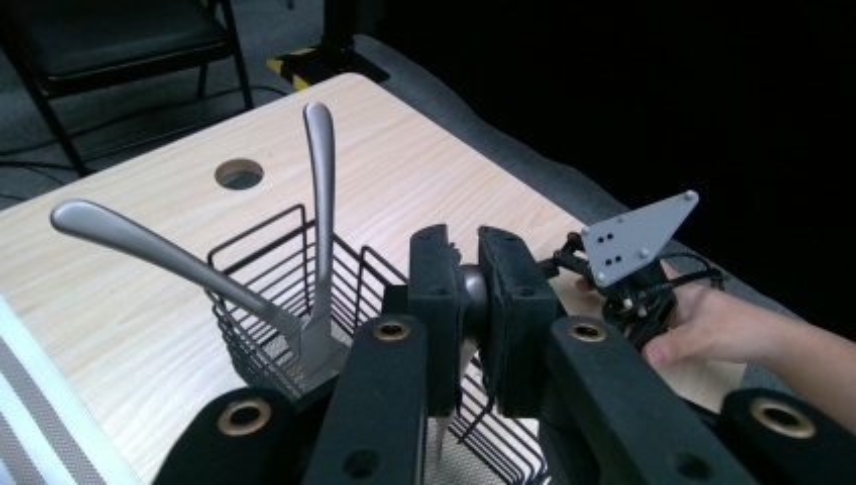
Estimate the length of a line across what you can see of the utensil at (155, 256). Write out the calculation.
Physical size ≈ 13.4 cm
Endpoints: (57, 206), (299, 330)
Size in the image = √((299 − 57)² + (330 − 206)²) = 272 px
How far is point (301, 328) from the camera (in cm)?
26.6
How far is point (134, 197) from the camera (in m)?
0.427
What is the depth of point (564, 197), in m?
1.289
